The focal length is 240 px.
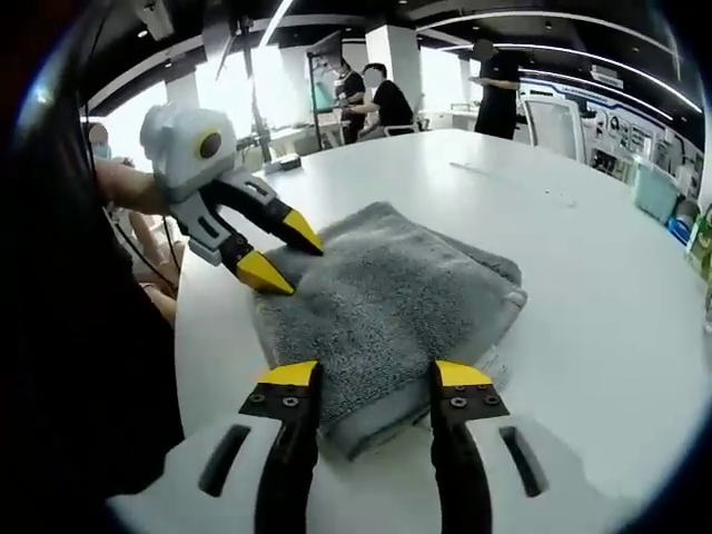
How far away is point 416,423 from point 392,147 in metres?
0.725

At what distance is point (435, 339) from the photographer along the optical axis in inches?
4.69

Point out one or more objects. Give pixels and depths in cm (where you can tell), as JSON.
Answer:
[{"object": "white table", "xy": [579, 278]}, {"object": "grey towel", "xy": [384, 306], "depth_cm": 13.8}]

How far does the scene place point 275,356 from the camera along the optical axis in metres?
0.122

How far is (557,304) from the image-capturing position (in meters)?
0.154

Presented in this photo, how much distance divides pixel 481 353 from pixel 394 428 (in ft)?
0.200

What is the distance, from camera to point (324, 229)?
22.6 centimetres

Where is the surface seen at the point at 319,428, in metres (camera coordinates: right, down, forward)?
(-0.024, 0.083, 0.091)

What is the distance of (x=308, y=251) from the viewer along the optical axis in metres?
0.207

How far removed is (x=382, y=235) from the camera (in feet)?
0.618

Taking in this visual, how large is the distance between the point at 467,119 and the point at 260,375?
3.655 m

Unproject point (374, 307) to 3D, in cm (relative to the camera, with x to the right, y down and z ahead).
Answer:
(0.4, 2.9, 13.9)

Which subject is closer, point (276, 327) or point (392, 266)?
point (276, 327)

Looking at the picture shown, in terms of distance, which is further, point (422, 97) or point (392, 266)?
point (422, 97)

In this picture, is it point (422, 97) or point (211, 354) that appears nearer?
point (211, 354)

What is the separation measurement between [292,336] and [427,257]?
0.102 m

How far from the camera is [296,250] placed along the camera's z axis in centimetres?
21.1

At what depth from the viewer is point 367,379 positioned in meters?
0.106
